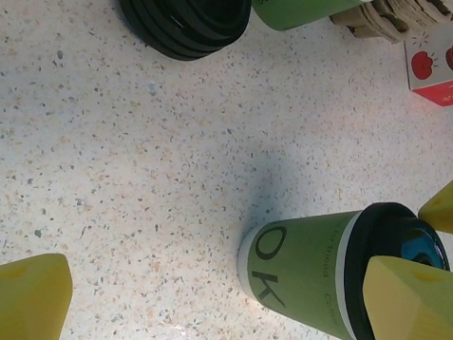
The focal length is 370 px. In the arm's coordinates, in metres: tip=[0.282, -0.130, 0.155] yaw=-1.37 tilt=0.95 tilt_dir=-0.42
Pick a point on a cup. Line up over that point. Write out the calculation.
Cup: at (316, 275)
Spot straight below the gripper: (54, 249)
Gap right in the picture ≈ 0.119 m
Gap up in the picture ≈ -0.013 m
Picture right, in the arm's axes = (cos(yaw), sin(yaw)) = (cos(-1.37), sin(-1.37)) = (0.199, -0.980)
Picture up, in the arm's axes = (-sin(yaw), cos(yaw)) = (0.980, 0.199)
Move = gap right · picture right + gap up · picture up = 0.119 · (0.199, -0.980) + (-0.013) · (0.980, 0.199) = (0.011, -0.119) m
Target = tip + move = (0.282, -0.130) + (0.011, -0.119) = (0.293, -0.249) m
Length of the move = √(0.011² + (-0.119)²) = 0.120 m
Lined up to begin with (within 0.02 m)? 0.120 ≥ 0.02, so no
